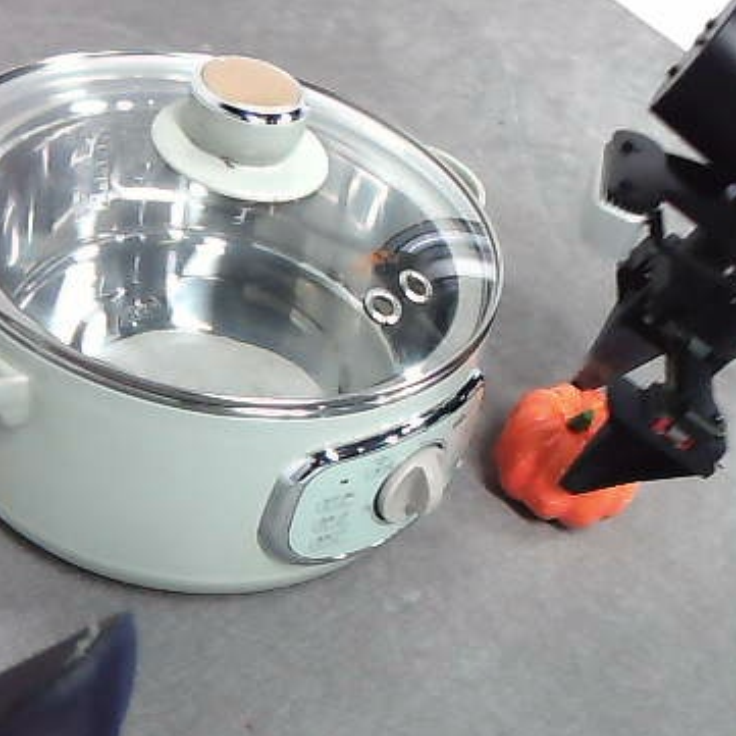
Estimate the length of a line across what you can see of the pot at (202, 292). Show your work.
True size ≈ 21.8 cm
Edge pixels: (68, 560), (297, 82)
Size in the image = √((297 − 68)² + (560 − 82)²) = 530 px
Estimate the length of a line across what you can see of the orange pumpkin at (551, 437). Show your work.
True size ≈ 8.0 cm
Edge pixels: (535, 389), (583, 525)
Size in the image = √((583 − 535)² + (525 − 389)²) = 144 px
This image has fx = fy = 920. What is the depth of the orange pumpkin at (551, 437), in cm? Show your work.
Distance = focal length × true size / size in the image = 920 × 8.0 / 144 = 51.1 cm
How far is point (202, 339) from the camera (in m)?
0.515
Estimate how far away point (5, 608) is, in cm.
40.0
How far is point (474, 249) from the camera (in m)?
0.445
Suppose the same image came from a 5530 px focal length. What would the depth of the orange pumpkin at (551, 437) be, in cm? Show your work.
Distance = focal length × true size / size in the image = 5530 × 8.0 / 144 = 307.2 cm
